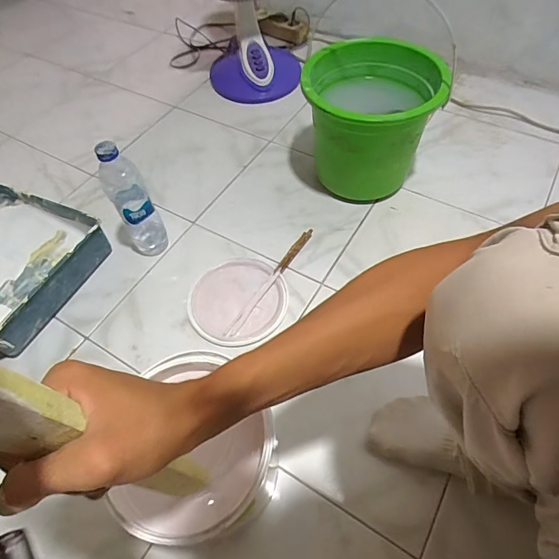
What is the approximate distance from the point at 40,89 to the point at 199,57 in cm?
46.6

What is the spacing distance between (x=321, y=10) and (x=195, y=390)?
1277 millimetres

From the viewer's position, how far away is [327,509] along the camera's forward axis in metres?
0.538

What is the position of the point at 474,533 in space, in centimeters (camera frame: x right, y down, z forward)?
(25.3, 33.1, 52.0)

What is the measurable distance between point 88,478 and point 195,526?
245 millimetres

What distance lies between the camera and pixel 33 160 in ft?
3.249

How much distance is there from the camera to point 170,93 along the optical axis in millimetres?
1106

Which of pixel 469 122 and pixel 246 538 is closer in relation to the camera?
pixel 246 538

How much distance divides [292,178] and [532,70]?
74.1 centimetres

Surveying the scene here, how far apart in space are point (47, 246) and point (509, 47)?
47.86 inches

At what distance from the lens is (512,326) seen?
18.5cm

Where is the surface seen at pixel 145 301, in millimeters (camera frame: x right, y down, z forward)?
(-247, 41, 739)

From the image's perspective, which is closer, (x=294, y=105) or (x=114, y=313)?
(x=114, y=313)

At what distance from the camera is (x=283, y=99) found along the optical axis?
3.497 ft

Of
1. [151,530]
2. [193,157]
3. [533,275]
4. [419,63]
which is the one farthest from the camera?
[193,157]

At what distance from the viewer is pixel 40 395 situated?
195 mm

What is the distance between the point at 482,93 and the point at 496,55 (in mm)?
118

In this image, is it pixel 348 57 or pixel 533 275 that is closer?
pixel 533 275

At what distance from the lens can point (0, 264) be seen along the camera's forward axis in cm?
77.0

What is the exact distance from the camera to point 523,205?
0.841 metres

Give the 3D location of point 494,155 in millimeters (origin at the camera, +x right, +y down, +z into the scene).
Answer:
(493, -283, 916)

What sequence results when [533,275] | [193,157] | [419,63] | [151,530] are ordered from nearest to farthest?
[533,275]
[151,530]
[419,63]
[193,157]

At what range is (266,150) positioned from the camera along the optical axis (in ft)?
3.166
